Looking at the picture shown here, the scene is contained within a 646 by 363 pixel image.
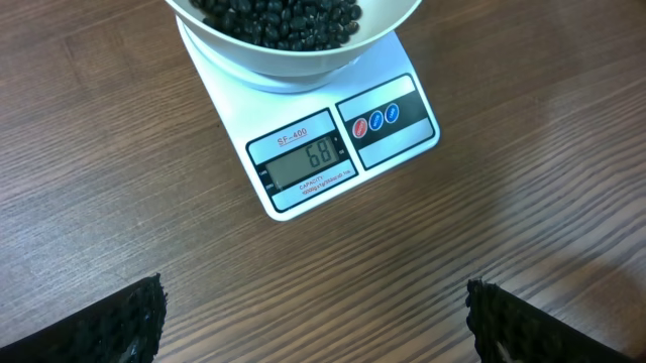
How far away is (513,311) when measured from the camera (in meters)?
0.079

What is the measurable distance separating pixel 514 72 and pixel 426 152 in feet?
0.400

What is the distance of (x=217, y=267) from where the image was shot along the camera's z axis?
23.9 cm

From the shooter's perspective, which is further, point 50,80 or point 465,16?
point 465,16

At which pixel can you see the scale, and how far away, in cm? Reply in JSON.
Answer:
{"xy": [343, 141], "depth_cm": 24.6}

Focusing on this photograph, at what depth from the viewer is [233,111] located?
0.231m

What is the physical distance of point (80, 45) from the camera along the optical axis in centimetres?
23.9

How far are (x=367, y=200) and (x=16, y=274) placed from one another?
250 mm

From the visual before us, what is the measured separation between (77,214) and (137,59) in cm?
12.1

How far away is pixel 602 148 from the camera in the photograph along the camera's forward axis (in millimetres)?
311

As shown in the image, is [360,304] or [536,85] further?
[536,85]

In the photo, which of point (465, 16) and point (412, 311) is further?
point (465, 16)

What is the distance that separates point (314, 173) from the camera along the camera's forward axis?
0.790 feet

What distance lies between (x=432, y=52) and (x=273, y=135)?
165 mm

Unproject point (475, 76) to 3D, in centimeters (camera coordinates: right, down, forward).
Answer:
(13.7, -9.6, 29.5)

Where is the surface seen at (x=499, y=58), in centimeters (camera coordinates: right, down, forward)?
(16.2, -11.5, 30.2)

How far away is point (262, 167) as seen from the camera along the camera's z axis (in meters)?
0.232

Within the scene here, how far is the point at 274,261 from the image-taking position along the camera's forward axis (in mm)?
247
